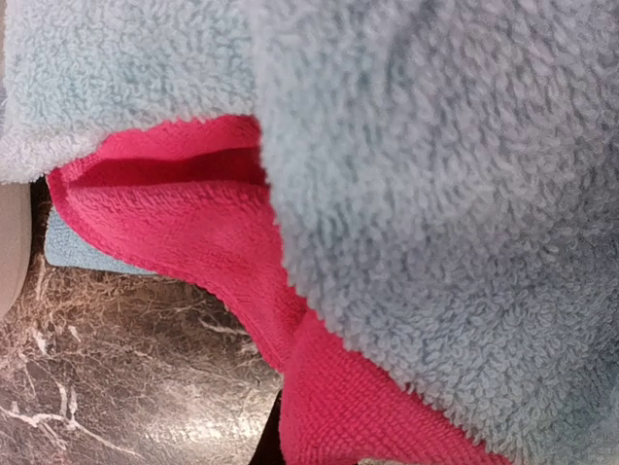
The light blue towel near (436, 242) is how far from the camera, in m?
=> The light blue towel near (436, 242) sits about 0.044 metres away.
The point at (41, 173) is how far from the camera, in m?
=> The point at (41, 173) sits about 0.083 metres away.
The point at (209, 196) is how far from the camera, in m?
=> The point at (209, 196) sits about 0.085 metres away.
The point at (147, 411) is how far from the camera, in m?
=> The point at (147, 411) sits about 0.122 metres away.
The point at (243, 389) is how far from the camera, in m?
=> The point at (243, 389) sits about 0.117 metres away.
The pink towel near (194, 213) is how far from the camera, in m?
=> The pink towel near (194, 213) sits about 0.086 metres away.
